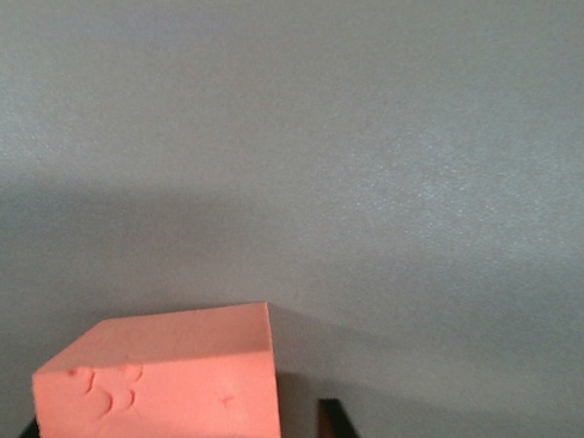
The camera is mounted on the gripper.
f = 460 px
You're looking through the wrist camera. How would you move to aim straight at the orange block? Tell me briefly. The offset is 0.2 inches to the left and 1.0 inches up.
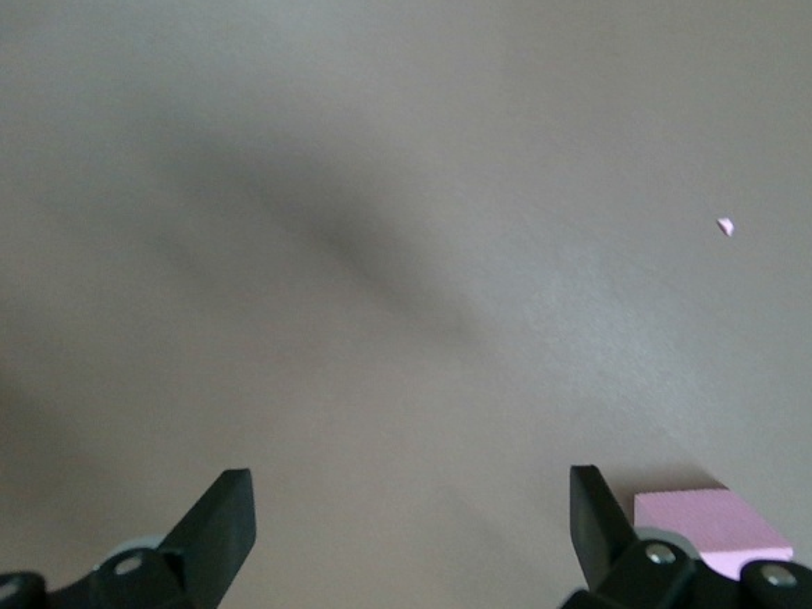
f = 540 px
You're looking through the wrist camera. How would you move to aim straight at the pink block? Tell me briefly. The offset is 6.3 inches to the right and 3.5 inches down.
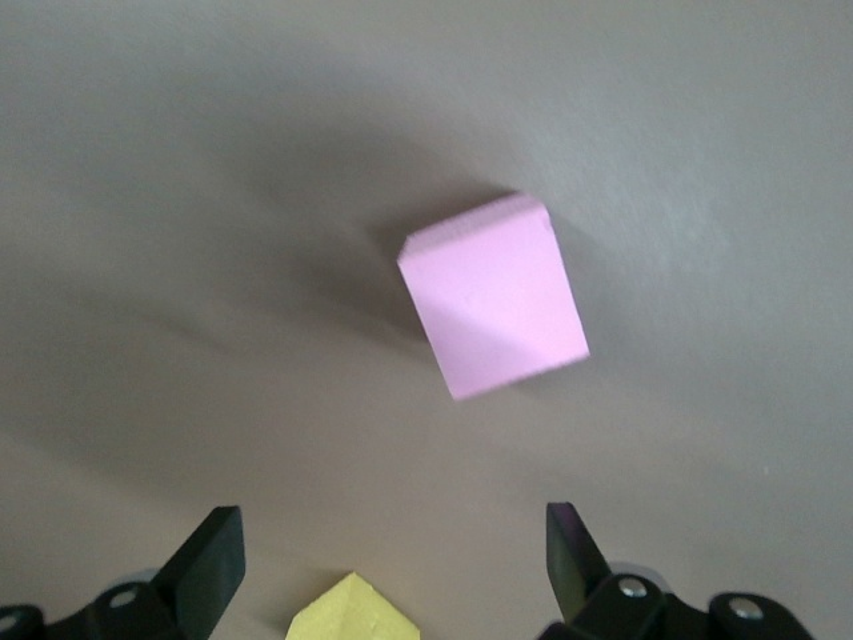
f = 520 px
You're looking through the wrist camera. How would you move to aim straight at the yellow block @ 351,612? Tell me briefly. The offset is 1.3 inches to the left and 4.8 inches down.
